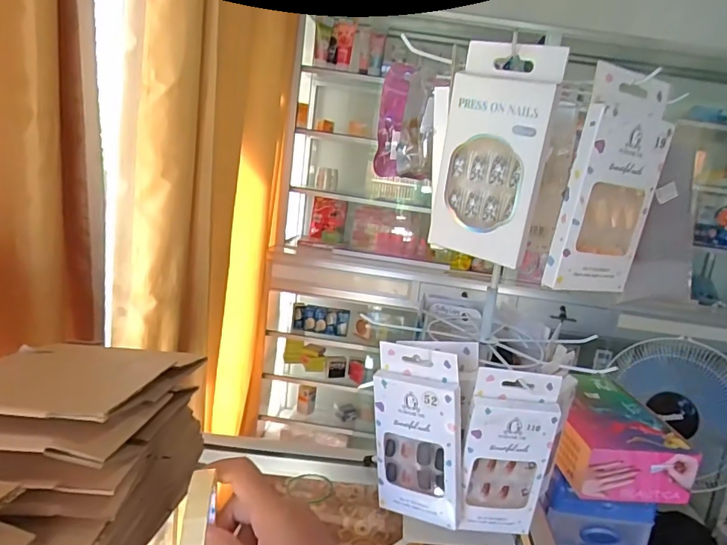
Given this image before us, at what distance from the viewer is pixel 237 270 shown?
1.556 metres

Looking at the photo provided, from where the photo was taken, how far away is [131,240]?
115.8cm

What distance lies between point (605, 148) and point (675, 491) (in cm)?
46.4

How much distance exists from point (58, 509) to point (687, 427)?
1.382 m

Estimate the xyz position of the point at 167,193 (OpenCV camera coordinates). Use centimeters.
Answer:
(-43.3, -17.5, 112.9)

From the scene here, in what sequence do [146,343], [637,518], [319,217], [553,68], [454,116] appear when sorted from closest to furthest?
[553,68] < [454,116] < [637,518] < [146,343] < [319,217]

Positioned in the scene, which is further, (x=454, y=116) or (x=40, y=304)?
(x=40, y=304)

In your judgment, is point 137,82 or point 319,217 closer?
point 137,82

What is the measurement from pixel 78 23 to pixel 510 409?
2.654 ft

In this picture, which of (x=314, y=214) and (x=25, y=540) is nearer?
(x=25, y=540)

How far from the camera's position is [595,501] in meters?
0.551

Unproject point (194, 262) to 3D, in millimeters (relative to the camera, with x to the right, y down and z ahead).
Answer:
(-412, -25, 1237)

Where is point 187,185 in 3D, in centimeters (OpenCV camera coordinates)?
(-40.2, -20.0, 116.2)

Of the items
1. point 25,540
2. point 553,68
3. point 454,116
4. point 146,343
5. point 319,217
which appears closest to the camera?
point 553,68

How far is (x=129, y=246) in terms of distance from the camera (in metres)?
1.161

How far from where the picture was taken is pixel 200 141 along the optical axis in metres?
1.170

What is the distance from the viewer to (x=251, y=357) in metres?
1.740

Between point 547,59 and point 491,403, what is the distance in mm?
240

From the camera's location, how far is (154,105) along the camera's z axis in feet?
3.525

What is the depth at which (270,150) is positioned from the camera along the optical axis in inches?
62.07

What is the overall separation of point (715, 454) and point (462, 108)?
2.069m

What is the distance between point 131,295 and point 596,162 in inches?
44.25

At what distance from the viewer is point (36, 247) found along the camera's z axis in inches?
31.12
